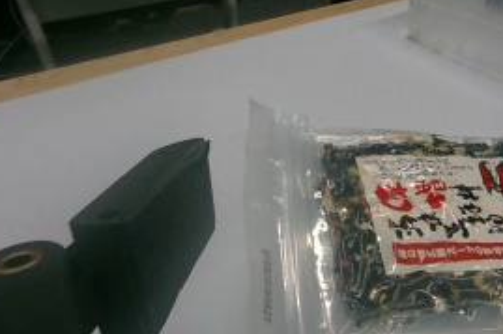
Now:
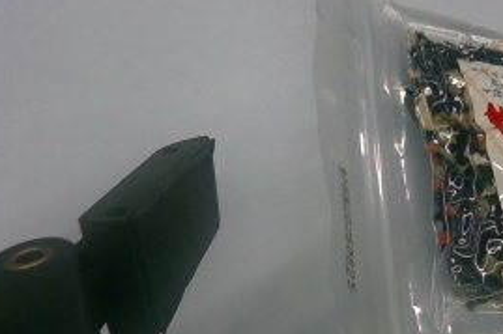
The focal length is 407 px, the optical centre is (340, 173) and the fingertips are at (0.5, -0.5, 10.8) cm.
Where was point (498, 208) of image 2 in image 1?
[378, 256]
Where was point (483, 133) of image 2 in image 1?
[369, 207]
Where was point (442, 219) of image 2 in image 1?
[338, 271]
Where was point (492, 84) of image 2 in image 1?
[380, 170]
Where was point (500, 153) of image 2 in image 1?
[381, 219]
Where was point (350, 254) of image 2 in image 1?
[268, 301]
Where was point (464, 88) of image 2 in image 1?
[358, 177]
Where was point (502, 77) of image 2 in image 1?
[389, 163]
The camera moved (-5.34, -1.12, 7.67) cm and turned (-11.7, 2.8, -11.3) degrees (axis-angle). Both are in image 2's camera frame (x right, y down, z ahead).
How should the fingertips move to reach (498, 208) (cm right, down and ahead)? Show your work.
In image 1: (378, 256)
Lens distortion: small
Without the rotation = (378, 256) rotated by (11.7, -2.8, 11.3) degrees = (349, 176)
Disparity in x = 349 - 498 = -149 px
Pixels from centre = 349 - 340 = 9 px
Depth = (focal length × move right - pixels from centre × move ahead) / disparity = (407 × (-5.34) - 9 × 7.67) / (-149) = (-2173.38 - 69.03) / (-149) = -2242.41 / (-149) = 15.0 cm
Right of the camera = (x - centre x) × depth / focal length = (498 - 340) × 15.0 / 407 = 5.8 cm
Down from the camera = (y - centre y) × depth / focal length = (208 - 173) × 15.0 / 407 = 1.3 cm
Offset = (right, down, depth) - fingertips = (5.8, 1.3, 15.0) - (0.5, -0.5, 10.8) = (5.3, 1.8, 4.2) cm
Between the fingers? no
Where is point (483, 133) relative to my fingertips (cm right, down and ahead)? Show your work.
In image 1: (369, 207)
Lens distortion: small
Without the rotation = (369, 207) rotated by (11.7, -2.8, 11.3) degrees = (350, 127)
Disparity in x = 350 - 483 = -133 px
Pixels from centre = 350 - 340 = 10 px
Depth = (focal length × move right - pixels from centre × move ahead) / disparity = (407 × (-5.34) - 10 × 7.67) / (-133) = (-2173.38 - 76.7) / (-133) = -2250.08 / (-133) = 16.9 cm
Right of the camera = (x - centre x) × depth / focal length = (483 - 340) × 16.9 / 407 = 5.9 cm
Down from the camera = (y - centre y) × depth / focal length = (133 - 173) × 16.9 / 407 = -1.7 cm
Offset = (right, down, depth) - fingertips = (5.9, -1.7, 16.9) - (0.5, -0.5, 10.8) = (5.4, -1.2, 6.1) cm
Between the fingers? no
